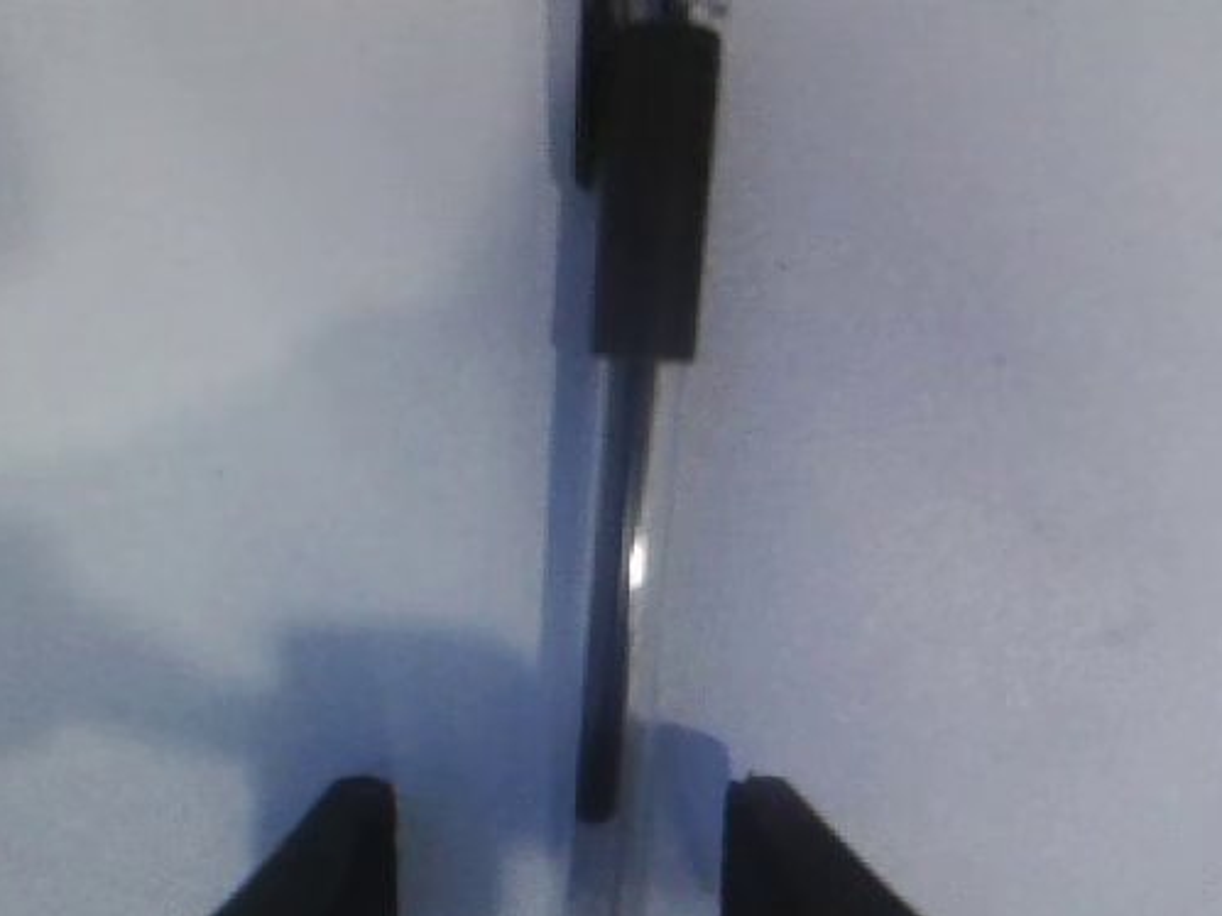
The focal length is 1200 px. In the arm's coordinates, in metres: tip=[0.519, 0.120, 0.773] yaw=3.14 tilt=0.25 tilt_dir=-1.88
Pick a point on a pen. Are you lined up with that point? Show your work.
Pen: pixel (647, 50)
Going straight down, the gripper lands at: (556, 848)
Error right in the picture ≈ 0.007 m
Error up in the picture ≈ 0.078 m
Picture right, in the arm's axes = (cos(yaw), sin(yaw)) = (cos(3.14), sin(3.14)) = (-1.000, 0.002)
Picture up, in the arm's axes = (-sin(yaw), cos(yaw)) = (-0.002, -1.000)
Move = error right × picture right + error up × picture up = 0.007 × (-1.000, 0.002) + 0.078 × (-0.002, -1.000) = (-0.007, -0.078) m
New position = tip + move = (0.519, 0.120) + (-0.007, -0.078) = (0.512, 0.042) m
Length of the move = √((-0.007)² + (-0.078)²) = 0.078 m
Lined up (within 0.02 m)? 0.078 ≥ 0.02, so no
